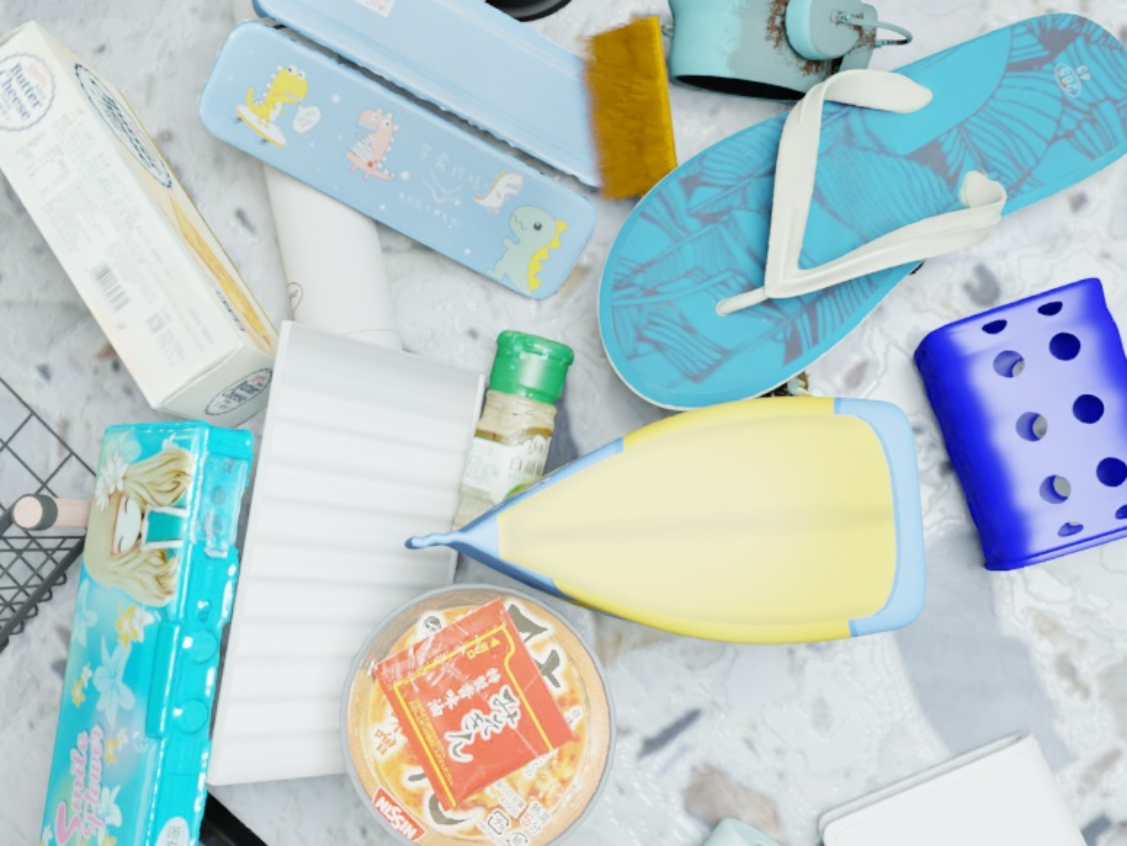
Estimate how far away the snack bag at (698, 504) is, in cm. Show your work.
Edge pixels: (405, 544), (922, 544)
Physical size: about 23.0 cm
Apparent size = 922 - 405 = 517 px
Focal length: about 1340 px
Depth = focal length * physical size / apparent size = 1340 * 23.0 / 517 = 59.6 cm
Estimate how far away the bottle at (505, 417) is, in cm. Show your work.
Edge pixels: (513, 330), (464, 525)
Physical size: about 10.4 cm
Apparent size = sqrt((513 - 464)^2 + (525 - 330)^2) = 201 px
Depth = focal length * physical size / apparent size = 1340 * 10.4 / 201 = 69.3 cm
